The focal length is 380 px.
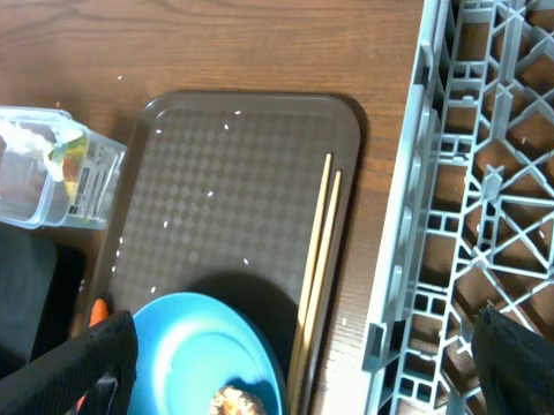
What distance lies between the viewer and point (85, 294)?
492mm

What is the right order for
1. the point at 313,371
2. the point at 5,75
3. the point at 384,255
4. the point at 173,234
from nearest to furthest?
1. the point at 384,255
2. the point at 313,371
3. the point at 173,234
4. the point at 5,75

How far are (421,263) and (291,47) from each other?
27.5 cm

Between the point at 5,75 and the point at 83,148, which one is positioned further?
the point at 5,75

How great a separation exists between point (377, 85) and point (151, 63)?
1.058 feet

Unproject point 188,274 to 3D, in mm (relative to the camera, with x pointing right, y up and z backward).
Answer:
(-96, -74, -421)

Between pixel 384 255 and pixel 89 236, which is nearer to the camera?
pixel 384 255

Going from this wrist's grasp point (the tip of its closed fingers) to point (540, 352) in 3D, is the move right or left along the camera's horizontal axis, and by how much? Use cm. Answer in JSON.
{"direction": "right", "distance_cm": 3.9}

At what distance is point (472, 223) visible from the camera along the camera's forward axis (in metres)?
0.291

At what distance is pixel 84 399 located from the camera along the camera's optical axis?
2.61 inches

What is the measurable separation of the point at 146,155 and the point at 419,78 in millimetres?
352

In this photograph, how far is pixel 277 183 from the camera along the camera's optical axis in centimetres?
38.9

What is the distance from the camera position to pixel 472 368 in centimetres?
7.8

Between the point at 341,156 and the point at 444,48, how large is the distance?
128mm

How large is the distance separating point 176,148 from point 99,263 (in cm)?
17.0

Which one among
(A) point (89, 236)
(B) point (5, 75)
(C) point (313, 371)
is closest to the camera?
(C) point (313, 371)

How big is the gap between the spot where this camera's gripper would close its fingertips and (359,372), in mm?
153

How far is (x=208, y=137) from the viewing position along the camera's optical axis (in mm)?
445

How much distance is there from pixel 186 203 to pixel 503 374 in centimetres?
40.3

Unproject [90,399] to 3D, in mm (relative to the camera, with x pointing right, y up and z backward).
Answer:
(-32, -34, -68)

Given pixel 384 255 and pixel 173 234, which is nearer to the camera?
pixel 384 255

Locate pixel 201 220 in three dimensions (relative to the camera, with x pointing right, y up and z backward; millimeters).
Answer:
(-83, -15, -426)

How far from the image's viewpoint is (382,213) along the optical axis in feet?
1.097

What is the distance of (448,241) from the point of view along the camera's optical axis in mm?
300

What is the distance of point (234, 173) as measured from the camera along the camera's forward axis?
417 millimetres

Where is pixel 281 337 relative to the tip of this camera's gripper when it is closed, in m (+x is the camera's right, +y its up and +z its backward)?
(-0.003, -0.089, -0.263)

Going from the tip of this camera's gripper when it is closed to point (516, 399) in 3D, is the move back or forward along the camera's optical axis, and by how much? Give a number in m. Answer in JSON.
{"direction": "back", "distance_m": 0.032}
